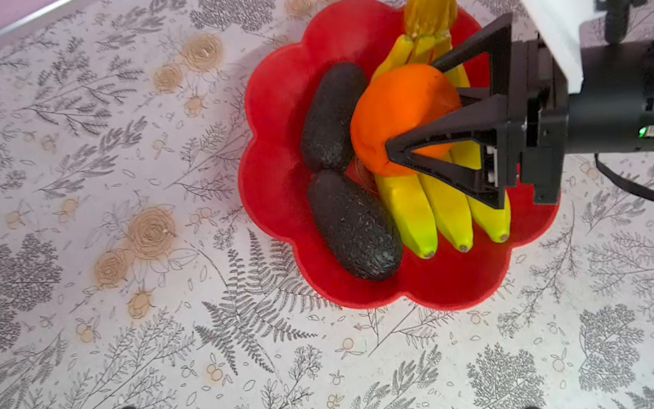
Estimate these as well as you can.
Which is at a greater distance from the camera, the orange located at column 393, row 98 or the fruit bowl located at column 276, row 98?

the fruit bowl

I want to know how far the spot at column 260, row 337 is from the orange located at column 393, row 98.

roughly 199 millimetres

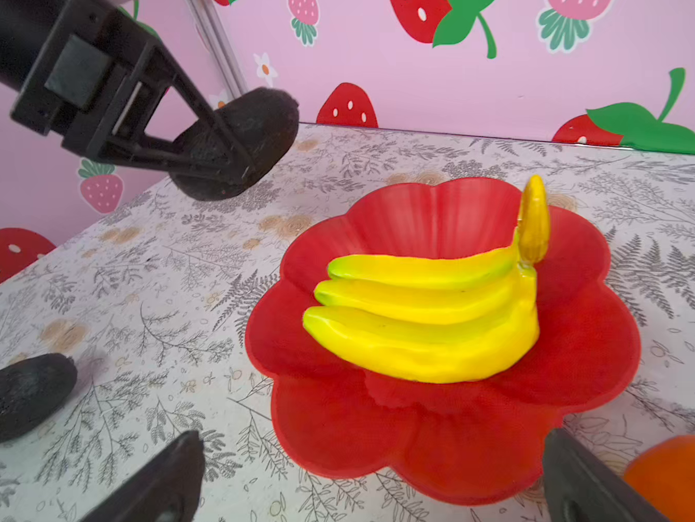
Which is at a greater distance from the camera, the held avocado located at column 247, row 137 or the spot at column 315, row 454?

the held avocado located at column 247, row 137

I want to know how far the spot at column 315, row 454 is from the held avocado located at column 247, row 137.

roughly 171 millimetres

